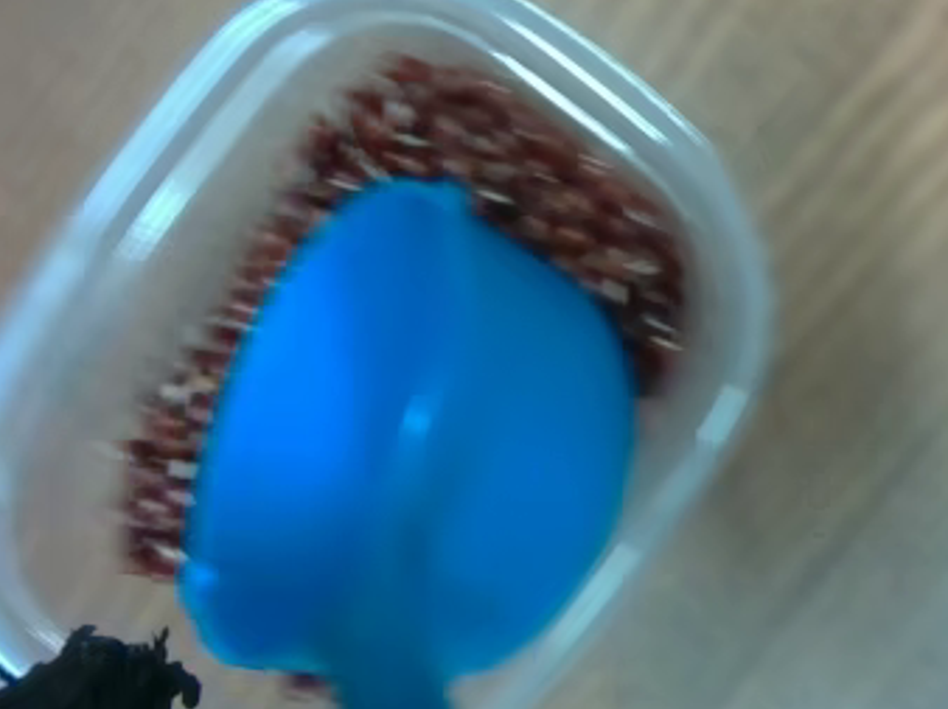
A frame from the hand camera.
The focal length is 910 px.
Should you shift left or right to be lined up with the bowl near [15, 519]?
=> From what I can see, left.
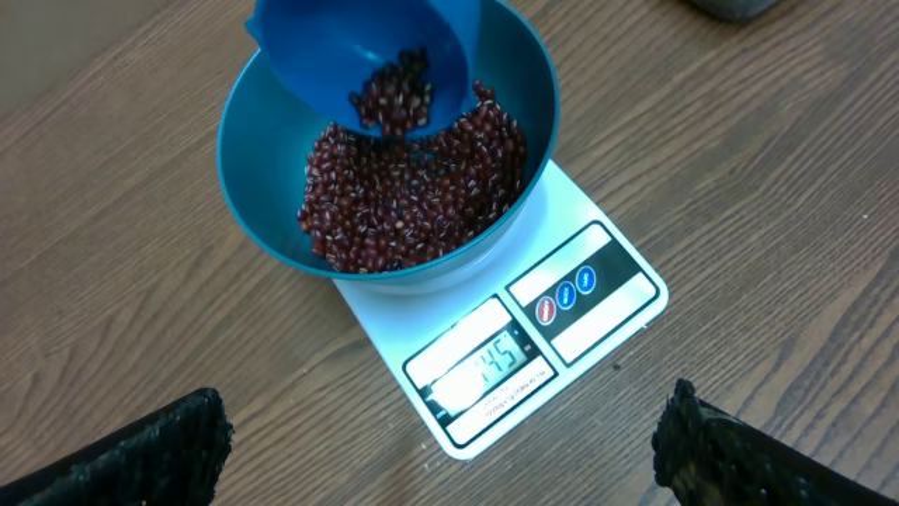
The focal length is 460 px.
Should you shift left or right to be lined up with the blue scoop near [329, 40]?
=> From what I can see, left.
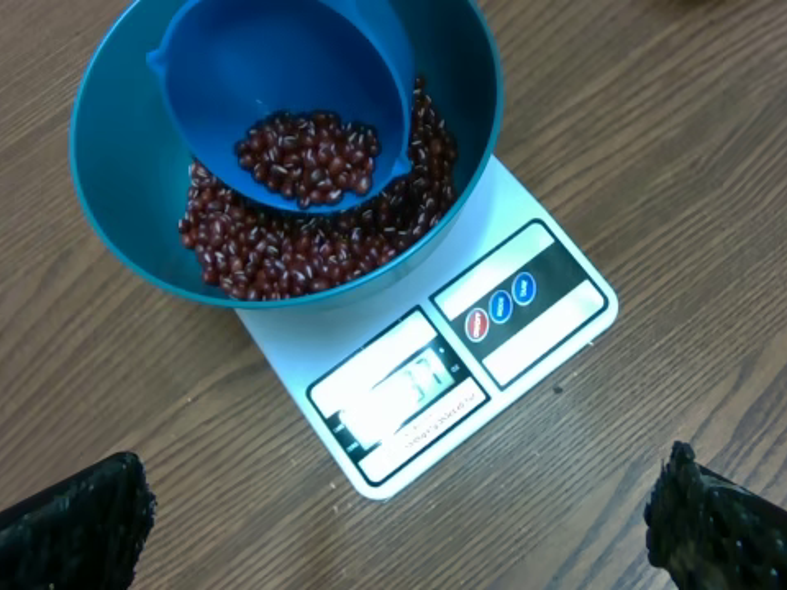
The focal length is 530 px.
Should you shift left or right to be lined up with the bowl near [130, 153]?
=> From what I can see, left.
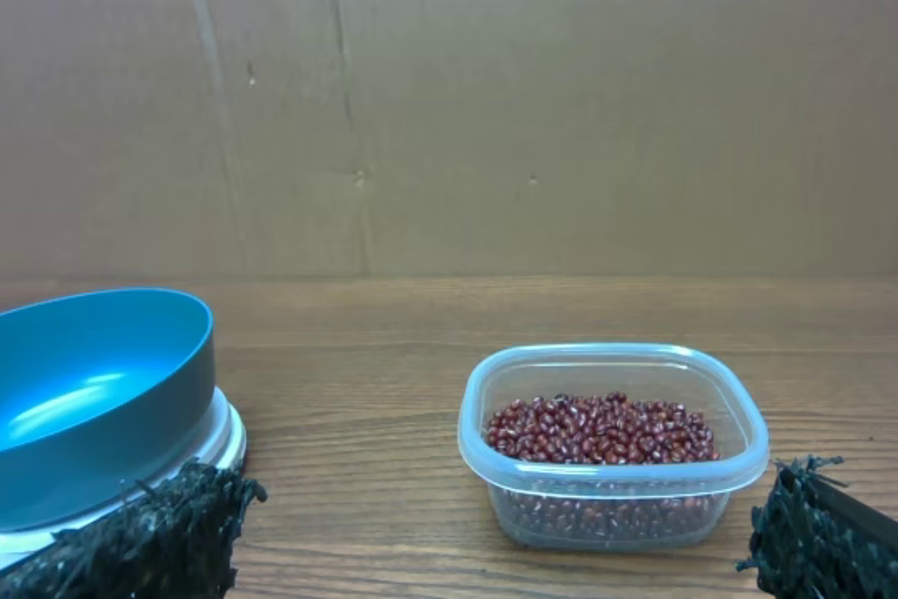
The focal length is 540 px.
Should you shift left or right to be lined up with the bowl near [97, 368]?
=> From what I can see, left.
